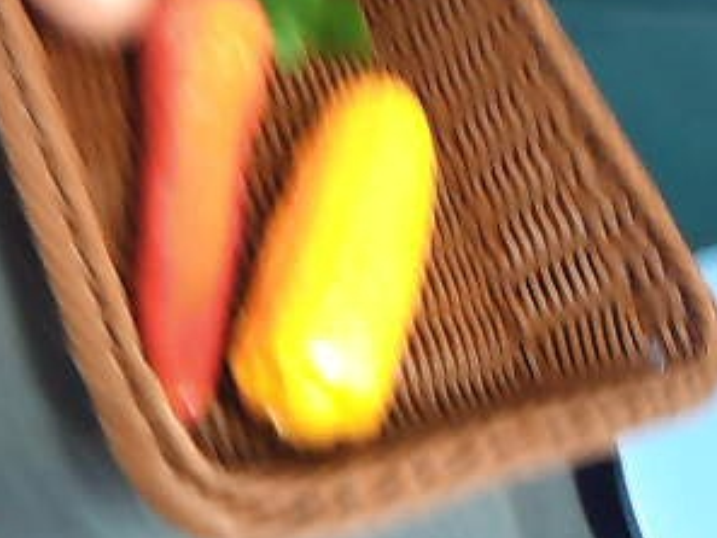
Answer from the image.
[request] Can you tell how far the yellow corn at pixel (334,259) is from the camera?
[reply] 305 millimetres.
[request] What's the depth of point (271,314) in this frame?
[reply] 295 millimetres.
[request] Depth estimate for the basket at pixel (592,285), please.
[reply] 364 millimetres.
